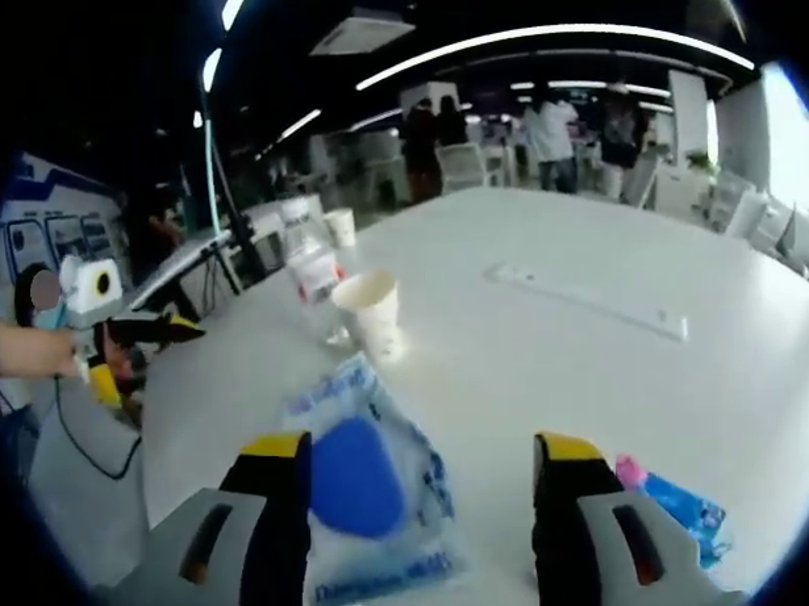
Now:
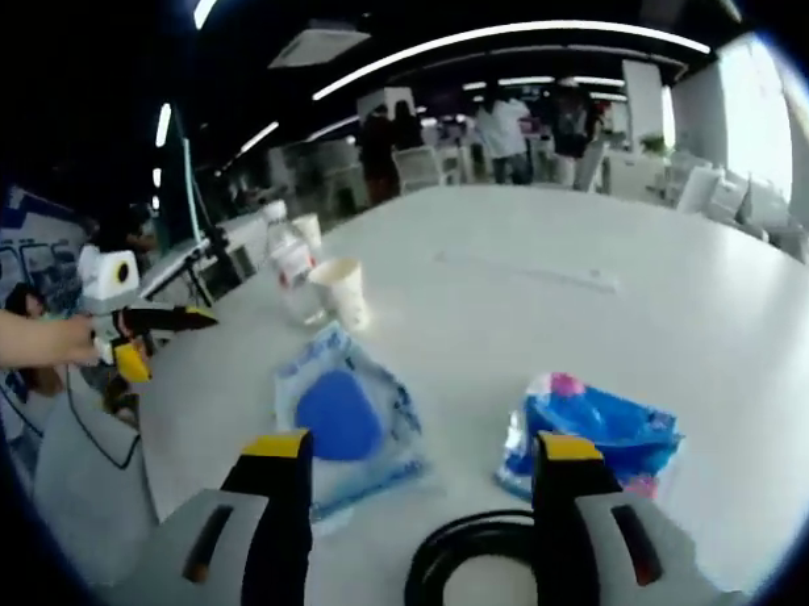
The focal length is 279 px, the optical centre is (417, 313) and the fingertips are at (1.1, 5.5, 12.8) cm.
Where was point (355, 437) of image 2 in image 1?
[374, 508]
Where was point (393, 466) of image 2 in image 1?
[417, 554]
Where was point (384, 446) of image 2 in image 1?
[408, 526]
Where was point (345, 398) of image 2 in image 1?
[365, 455]
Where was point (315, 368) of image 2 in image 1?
[332, 409]
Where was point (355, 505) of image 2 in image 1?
[366, 601]
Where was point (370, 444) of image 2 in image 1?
[391, 520]
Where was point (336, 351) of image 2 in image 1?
[359, 392]
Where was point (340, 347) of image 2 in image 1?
[364, 388]
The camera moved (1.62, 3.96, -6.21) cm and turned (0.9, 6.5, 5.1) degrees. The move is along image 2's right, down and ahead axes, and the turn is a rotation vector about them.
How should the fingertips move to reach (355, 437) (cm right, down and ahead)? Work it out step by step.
Match in image 1: (374, 508)
Lens distortion: too large to triangulate
Estimated depth ≈ 21.0 cm
Right of the camera ≈ -5.1 cm
Down from the camera ≈ 10.2 cm
Offset = (right, down, depth) − fingertips = (-5.1, 10.2, 21.0) − (1.1, 5.5, 12.8) = (-6.2, 4.7, 8.2) cm
Is that point where the fingertips would close? no
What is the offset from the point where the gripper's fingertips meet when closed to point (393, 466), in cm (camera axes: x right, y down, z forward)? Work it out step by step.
Match in image 1: (417, 554)
Lens distortion: too large to triangulate
Estimated depth ≈ 18.5 cm
Right of the camera ≈ -1.8 cm
Down from the camera ≈ 11.3 cm
Offset = (right, down, depth) − fingertips = (-1.8, 11.3, 18.5) − (1.1, 5.5, 12.8) = (-2.9, 5.8, 5.7) cm
Is that point where the fingertips would close? no
